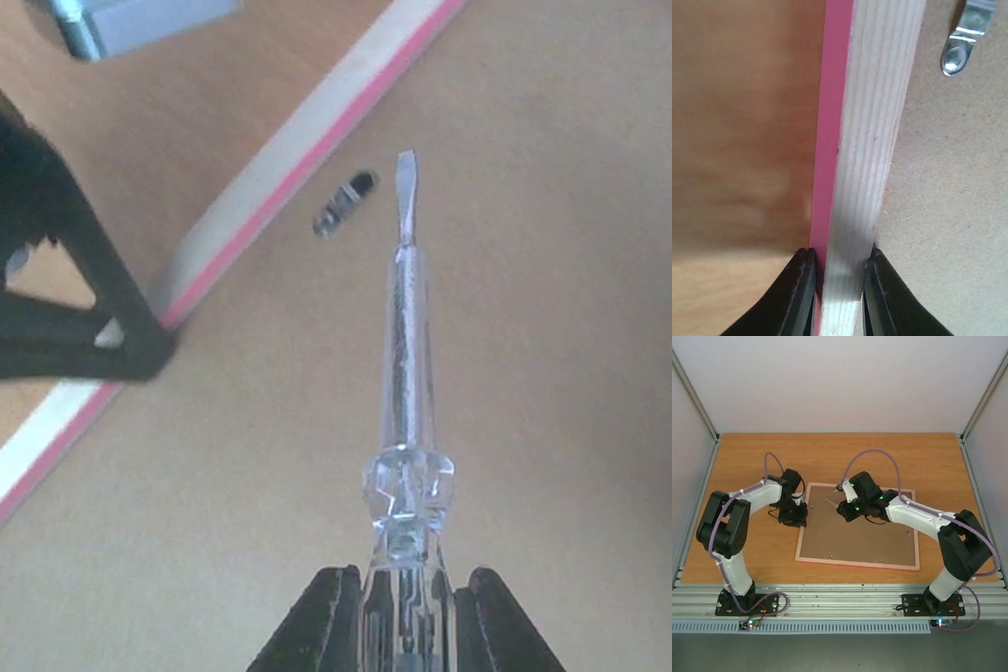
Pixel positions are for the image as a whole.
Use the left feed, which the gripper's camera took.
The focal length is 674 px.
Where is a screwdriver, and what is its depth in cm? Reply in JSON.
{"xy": [407, 374], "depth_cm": 10.6}
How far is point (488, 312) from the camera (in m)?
0.188
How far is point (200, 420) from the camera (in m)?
0.210
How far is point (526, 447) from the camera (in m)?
0.178
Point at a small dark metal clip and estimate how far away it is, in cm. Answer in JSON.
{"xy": [345, 203], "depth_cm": 20.9}
